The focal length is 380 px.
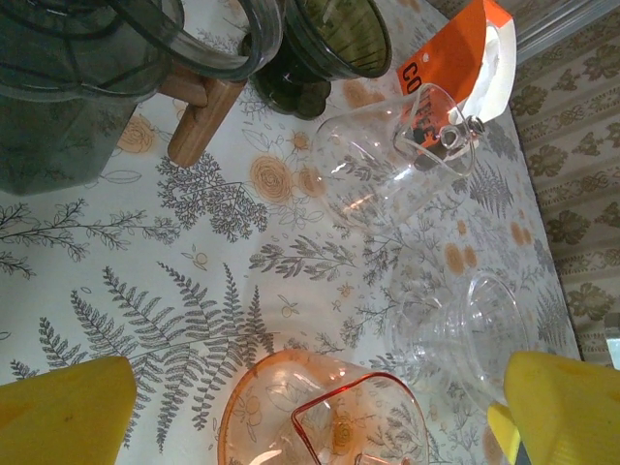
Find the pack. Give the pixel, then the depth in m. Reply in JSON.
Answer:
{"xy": [476, 53], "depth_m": 0.390}

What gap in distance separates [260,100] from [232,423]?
245 millimetres

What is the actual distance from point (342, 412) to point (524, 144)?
742 millimetres

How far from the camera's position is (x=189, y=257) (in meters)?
0.24

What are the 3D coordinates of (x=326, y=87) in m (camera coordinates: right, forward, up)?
(0.013, 0.356, 0.138)

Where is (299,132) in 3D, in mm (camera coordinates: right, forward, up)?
(-12, 338, 90)

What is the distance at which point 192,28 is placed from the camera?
29.0cm

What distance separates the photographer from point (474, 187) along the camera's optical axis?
541 mm

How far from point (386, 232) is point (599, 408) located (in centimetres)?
31.5

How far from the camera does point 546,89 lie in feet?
2.52

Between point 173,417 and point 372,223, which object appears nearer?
point 173,417

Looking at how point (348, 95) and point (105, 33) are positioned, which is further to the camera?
point (348, 95)

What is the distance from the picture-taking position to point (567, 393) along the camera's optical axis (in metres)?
0.07

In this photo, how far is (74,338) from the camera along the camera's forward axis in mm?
188

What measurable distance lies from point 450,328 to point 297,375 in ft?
0.69

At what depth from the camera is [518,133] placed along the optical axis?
0.80m

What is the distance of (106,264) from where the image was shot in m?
0.21

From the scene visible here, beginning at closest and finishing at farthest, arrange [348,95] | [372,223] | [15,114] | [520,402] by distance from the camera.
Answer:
[520,402], [15,114], [372,223], [348,95]
